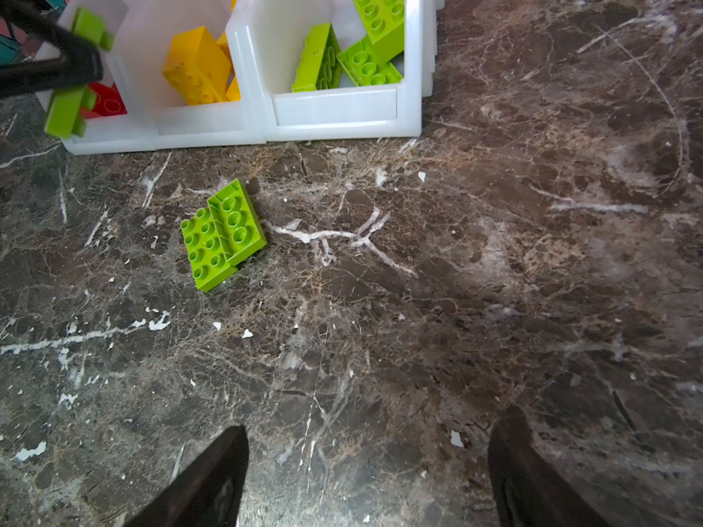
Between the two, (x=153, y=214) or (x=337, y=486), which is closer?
(x=337, y=486)

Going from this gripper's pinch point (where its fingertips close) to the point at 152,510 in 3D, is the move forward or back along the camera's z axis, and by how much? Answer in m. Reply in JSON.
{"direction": "back", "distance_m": 0.028}

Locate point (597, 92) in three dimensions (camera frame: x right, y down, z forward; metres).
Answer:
(0.163, -0.106, 0.190)

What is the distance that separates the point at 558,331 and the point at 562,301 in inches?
0.63

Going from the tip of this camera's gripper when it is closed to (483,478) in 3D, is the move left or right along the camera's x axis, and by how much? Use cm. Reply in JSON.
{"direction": "right", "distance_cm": 6.3}

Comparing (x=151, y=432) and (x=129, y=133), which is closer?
(x=151, y=432)

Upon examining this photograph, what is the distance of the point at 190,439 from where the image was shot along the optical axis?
20.1 centimetres

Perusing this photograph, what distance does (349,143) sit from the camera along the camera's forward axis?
24.4 centimetres

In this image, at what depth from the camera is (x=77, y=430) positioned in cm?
23.5

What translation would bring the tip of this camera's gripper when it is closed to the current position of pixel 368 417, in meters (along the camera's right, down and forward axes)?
(0.007, 0.031, 0.077)

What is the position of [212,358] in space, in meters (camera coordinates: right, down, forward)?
(-0.100, 0.065, 0.217)

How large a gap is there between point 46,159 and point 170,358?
351 millimetres

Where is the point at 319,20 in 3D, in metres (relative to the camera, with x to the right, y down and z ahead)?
(-0.028, -0.206, 0.277)

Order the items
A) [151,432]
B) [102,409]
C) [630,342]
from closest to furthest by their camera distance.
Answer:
[630,342]
[151,432]
[102,409]

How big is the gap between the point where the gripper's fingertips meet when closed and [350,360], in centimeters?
9.1

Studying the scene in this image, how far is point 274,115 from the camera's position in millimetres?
222

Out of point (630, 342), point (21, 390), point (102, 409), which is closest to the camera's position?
point (630, 342)

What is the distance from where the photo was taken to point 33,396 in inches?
10.34

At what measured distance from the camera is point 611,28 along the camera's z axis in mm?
203

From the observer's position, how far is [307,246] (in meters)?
0.223

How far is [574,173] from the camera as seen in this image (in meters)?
0.178

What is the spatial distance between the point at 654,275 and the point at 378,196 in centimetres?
16.3

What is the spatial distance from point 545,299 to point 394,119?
0.137m

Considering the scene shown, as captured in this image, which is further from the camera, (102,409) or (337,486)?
(102,409)

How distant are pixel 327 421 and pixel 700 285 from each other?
0.207 m

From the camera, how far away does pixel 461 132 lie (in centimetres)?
21.3

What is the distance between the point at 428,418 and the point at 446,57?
25.3 cm
